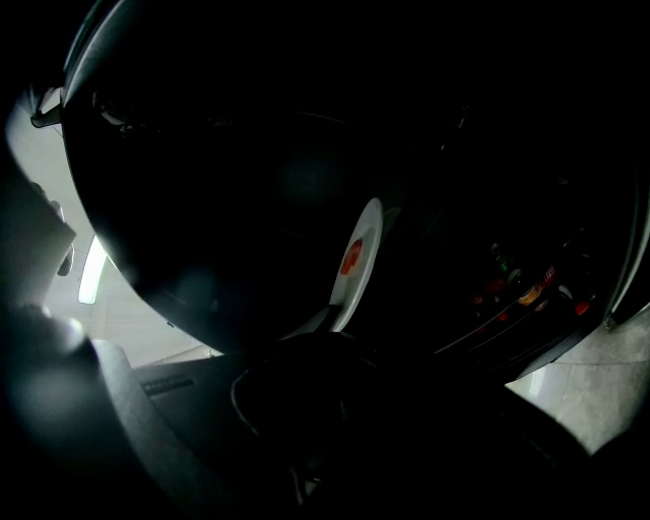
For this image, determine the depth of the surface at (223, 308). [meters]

approx. 0.220 m

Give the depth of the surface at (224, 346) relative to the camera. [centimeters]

approx. 18.5 cm

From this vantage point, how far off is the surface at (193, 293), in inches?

approx. 8.3 in

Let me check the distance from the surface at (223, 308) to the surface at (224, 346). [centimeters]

approx. 6.3 cm

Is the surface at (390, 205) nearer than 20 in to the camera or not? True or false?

true

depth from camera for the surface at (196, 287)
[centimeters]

approx. 21.8 cm

